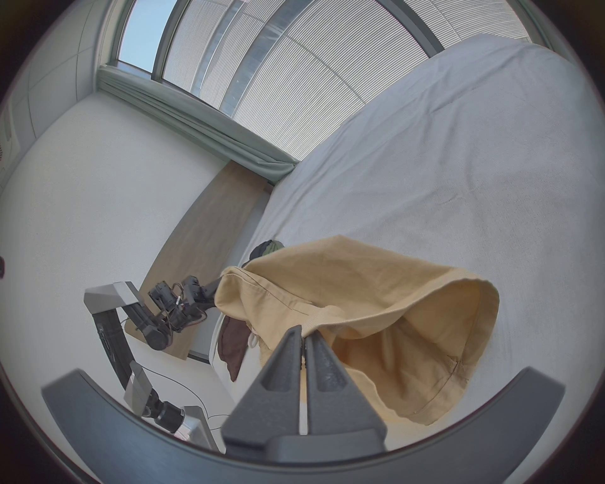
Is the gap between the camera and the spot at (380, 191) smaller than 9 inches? Nope
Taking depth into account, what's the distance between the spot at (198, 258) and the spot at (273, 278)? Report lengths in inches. 34.2
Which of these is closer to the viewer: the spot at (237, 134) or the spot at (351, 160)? spot at (351, 160)
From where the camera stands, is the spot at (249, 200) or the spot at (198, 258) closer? spot at (198, 258)
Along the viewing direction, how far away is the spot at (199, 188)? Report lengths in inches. 42.7
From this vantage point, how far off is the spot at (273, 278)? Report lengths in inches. 11.0
